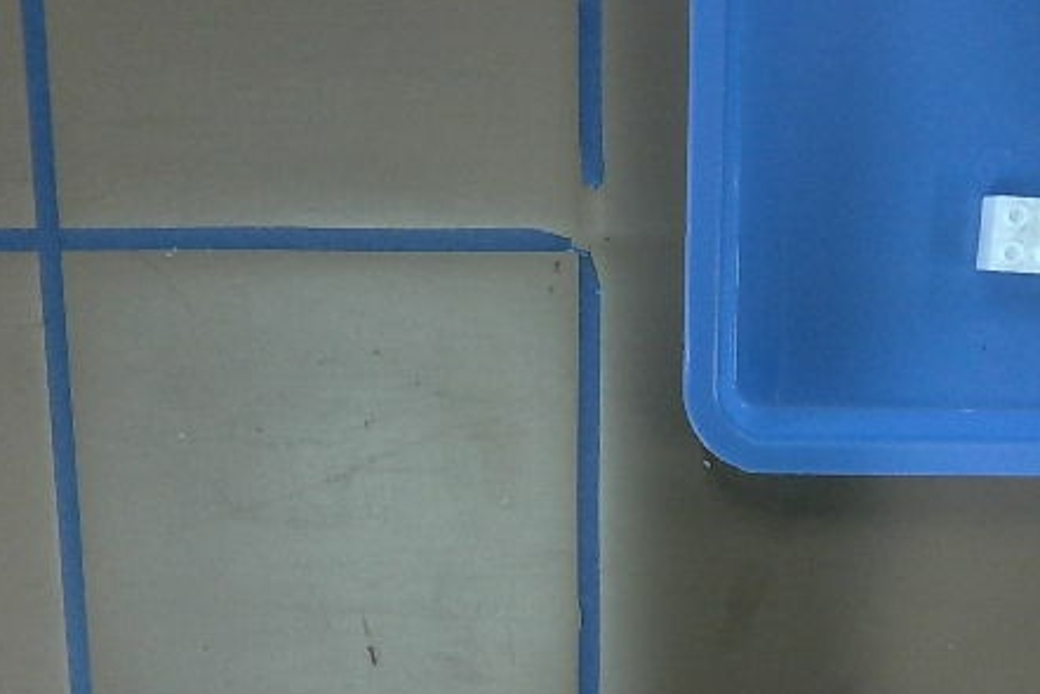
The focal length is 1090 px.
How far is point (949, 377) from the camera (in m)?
0.50
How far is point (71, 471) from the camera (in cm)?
50.8
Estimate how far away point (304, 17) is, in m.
0.48
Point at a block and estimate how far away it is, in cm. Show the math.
Position in the image: (1022, 229)
Opposite edges: (1021, 271), (1027, 198)
Span in the image = √((1027 − 1021)² + (271 − 198)²) = 73 px
Actual span ≈ 3.1 cm
Distance = focal length × actual span / span in the image = 1090 × 3.1 / 73 = 46.3 cm
